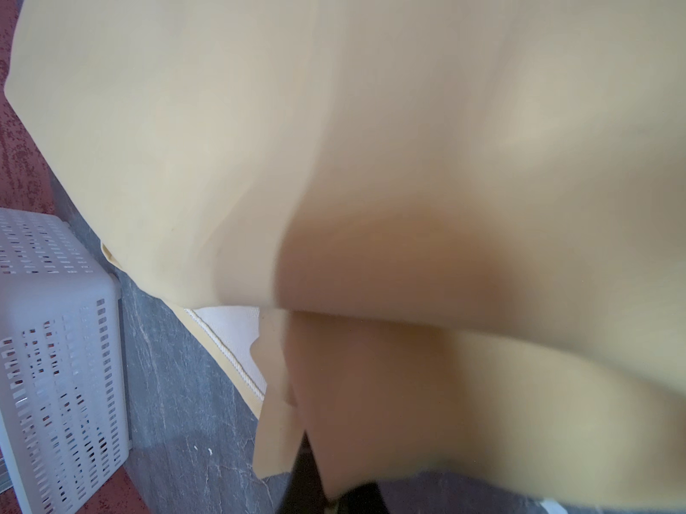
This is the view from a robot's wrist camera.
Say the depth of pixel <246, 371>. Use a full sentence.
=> Pixel <246, 371> lies at roughly 6.9 inches from the camera.
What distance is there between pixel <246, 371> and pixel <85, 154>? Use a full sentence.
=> Measured point to point, pixel <246, 371> and pixel <85, 154> are 6.1 inches apart.
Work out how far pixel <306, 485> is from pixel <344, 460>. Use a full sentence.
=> Pixel <344, 460> lies at a distance from pixel <306, 485> of about 0.4 inches.
